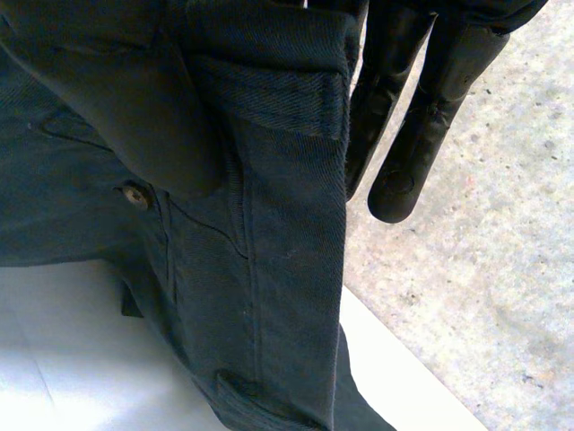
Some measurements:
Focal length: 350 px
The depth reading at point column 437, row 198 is 620 mm.
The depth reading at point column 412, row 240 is 639 mm.
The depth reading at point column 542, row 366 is 533 mm.
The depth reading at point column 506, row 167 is 570 mm.
